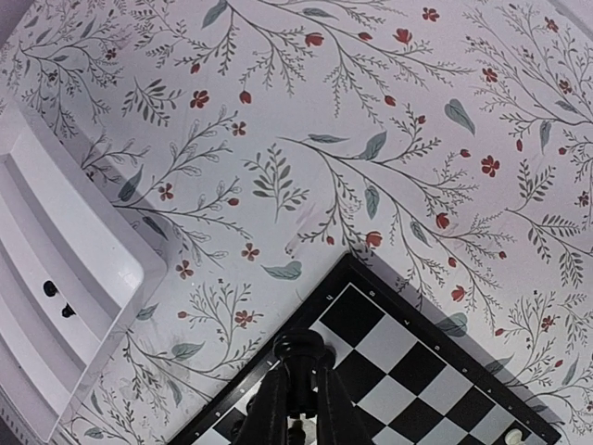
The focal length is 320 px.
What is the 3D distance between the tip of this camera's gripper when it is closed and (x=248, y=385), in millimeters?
134

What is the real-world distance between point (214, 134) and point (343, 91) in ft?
0.340

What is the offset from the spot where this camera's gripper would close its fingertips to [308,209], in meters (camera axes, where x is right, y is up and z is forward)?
(0.006, 0.060, 0.129)

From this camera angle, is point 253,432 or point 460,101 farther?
point 460,101

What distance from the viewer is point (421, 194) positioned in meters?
0.215

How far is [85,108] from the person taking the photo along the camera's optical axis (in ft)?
0.813

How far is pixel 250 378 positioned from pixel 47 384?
25.3 cm

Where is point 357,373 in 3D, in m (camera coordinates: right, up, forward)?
(0.041, -0.104, 0.197)

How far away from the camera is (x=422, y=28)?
8.65 inches

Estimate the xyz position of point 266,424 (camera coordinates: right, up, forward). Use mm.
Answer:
(-7, -47, 62)

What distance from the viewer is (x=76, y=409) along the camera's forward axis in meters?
0.231

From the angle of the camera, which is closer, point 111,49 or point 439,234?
point 439,234

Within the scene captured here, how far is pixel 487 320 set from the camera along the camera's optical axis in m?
0.205

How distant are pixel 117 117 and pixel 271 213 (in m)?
0.169

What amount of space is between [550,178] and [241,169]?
253 millimetres

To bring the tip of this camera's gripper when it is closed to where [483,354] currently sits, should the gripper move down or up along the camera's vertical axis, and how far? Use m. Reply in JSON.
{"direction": "down", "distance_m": 0.052}

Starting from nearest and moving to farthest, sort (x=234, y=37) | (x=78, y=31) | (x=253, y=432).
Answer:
1. (x=253, y=432)
2. (x=234, y=37)
3. (x=78, y=31)

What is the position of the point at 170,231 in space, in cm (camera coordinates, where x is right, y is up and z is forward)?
(-9.8, -0.8, 23.2)

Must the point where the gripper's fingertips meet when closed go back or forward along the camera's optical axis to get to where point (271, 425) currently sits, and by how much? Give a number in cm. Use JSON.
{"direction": "back", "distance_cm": 3.1}

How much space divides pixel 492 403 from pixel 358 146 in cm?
22.6

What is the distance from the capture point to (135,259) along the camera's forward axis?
19.5cm

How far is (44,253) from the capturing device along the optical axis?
0.730 feet

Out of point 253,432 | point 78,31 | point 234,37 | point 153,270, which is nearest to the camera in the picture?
point 253,432

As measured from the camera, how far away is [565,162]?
0.203 meters

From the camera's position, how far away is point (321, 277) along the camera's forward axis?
0.719 ft

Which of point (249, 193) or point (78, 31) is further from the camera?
point (78, 31)

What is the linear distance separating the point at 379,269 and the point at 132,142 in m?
0.224
